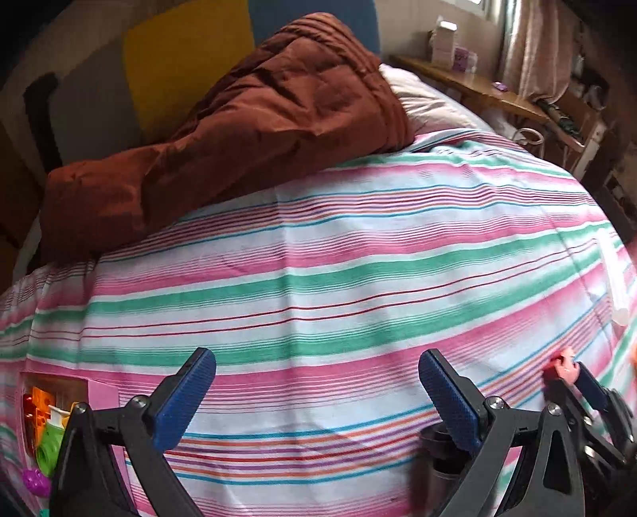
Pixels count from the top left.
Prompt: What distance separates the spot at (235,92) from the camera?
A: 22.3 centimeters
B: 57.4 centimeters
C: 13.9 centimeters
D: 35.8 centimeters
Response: A

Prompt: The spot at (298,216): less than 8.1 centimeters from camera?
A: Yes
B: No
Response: B

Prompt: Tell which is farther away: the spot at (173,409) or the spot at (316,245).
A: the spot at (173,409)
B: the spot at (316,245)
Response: B

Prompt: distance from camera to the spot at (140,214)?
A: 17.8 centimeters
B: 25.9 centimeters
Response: A

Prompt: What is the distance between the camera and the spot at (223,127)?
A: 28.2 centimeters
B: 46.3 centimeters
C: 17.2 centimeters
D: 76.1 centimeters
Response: C

